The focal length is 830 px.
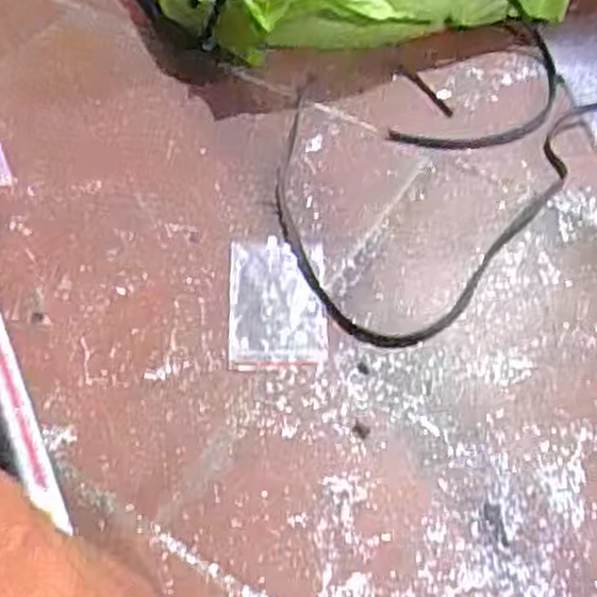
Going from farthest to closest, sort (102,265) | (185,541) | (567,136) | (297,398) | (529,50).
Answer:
(529,50)
(567,136)
(102,265)
(297,398)
(185,541)

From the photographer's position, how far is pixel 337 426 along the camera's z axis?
0.556m

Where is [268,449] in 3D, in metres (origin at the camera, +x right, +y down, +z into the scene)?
(-0.020, 0.099, 0.542)

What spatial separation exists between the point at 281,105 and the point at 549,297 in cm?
29.8

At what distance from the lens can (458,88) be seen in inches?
30.84

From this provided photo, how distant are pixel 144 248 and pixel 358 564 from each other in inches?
11.51

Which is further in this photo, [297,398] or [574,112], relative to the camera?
[574,112]

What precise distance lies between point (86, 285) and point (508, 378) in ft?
1.033

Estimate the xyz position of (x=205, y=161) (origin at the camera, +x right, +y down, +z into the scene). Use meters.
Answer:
(-0.079, -0.117, 0.705)

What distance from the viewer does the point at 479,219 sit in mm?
676

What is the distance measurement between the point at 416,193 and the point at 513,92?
0.557 feet

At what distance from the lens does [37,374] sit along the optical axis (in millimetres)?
561

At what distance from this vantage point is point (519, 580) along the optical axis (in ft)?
1.620

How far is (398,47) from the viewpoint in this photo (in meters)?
0.814

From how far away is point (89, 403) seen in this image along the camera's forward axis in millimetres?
556

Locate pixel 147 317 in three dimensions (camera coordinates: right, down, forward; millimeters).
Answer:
(-110, 14, 602)

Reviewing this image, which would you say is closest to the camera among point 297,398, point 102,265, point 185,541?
point 185,541

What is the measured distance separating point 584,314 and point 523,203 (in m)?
0.118

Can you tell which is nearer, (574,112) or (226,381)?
(226,381)

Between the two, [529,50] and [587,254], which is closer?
[587,254]

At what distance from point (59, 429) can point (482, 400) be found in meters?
0.285

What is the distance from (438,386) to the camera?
57.4cm

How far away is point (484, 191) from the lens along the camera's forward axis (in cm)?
69.8
